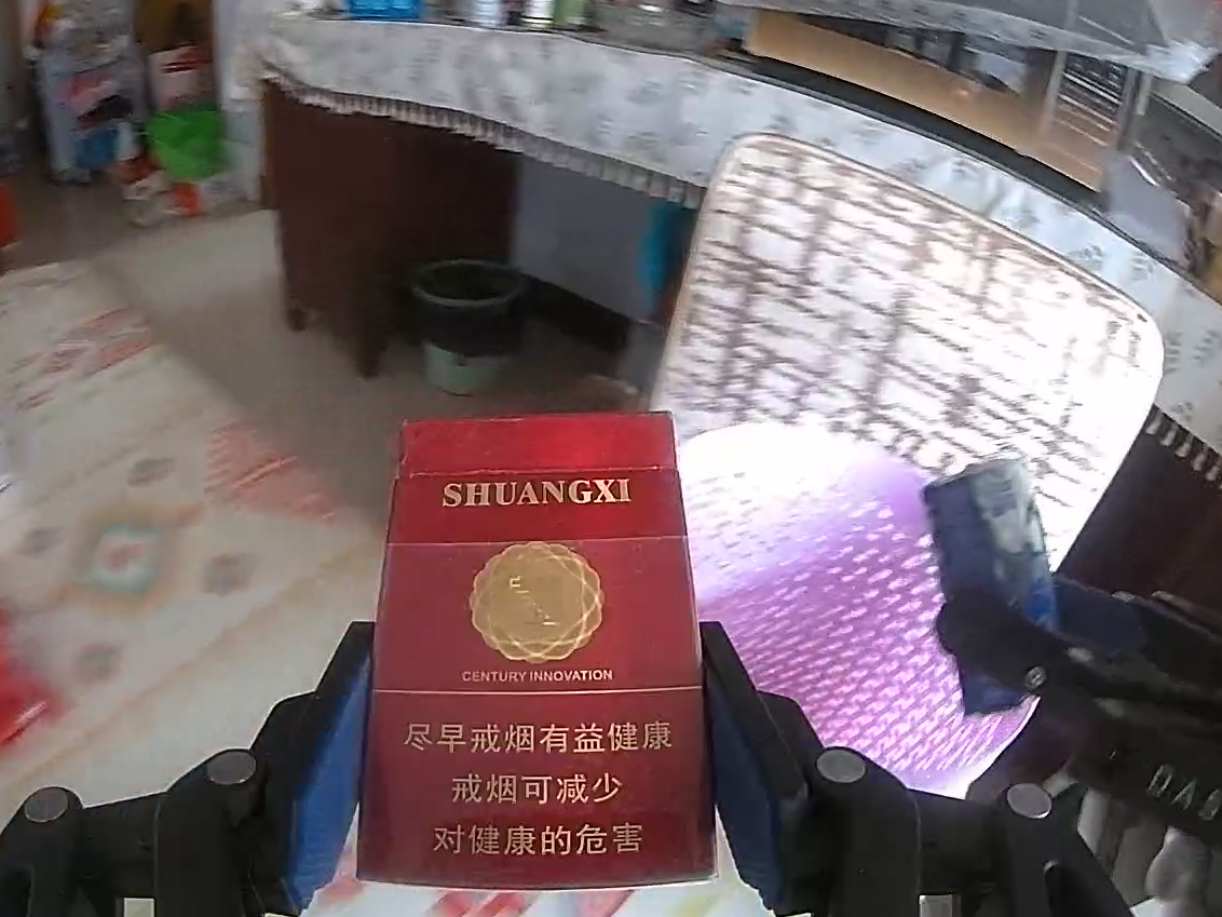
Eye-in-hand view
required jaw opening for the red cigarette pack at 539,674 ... 5.5 centimeters
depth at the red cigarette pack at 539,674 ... 10.5 centimeters
